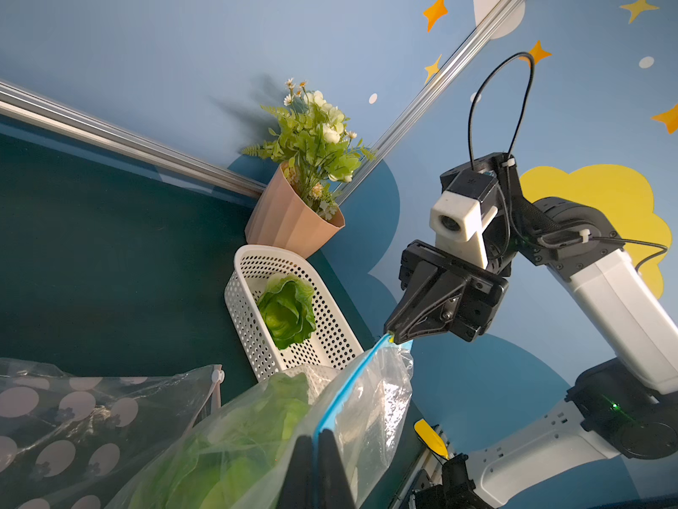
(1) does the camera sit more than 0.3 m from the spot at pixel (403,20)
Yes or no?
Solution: Yes.
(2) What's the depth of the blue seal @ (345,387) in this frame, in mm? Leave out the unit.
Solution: 117
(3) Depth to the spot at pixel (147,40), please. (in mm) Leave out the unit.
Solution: 410
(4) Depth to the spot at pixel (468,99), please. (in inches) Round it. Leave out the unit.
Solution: 32
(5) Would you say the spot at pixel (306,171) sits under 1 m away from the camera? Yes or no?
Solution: Yes.
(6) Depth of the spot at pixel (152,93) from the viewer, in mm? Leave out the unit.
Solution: 458
